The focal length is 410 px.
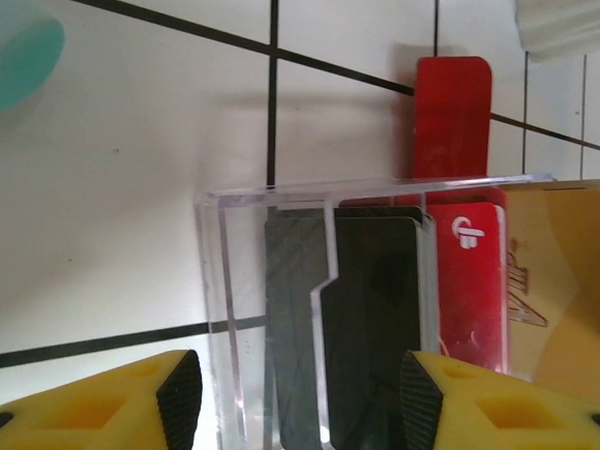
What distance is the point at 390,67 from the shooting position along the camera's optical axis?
190mm

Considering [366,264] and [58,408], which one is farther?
[366,264]

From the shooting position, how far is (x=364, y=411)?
12.8 cm

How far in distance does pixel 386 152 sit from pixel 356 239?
80 millimetres

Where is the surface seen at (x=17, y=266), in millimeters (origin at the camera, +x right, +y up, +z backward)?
(-75, -11, -106)

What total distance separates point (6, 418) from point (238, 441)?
0.335ft

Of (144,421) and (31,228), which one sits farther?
(31,228)

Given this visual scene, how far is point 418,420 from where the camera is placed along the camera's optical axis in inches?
3.26

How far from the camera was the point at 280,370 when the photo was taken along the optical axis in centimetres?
15.3

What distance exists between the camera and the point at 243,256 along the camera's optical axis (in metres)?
0.147

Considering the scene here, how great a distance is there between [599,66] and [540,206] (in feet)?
0.966

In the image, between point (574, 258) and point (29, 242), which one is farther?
point (574, 258)

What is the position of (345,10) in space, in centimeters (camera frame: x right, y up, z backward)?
(1.9, 9.1, -17.2)

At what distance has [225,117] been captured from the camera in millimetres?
141

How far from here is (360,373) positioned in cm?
12.7

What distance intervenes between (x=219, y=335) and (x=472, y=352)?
0.087 meters

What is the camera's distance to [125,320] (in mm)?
124

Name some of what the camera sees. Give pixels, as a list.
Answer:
- clear rack (212, 311)
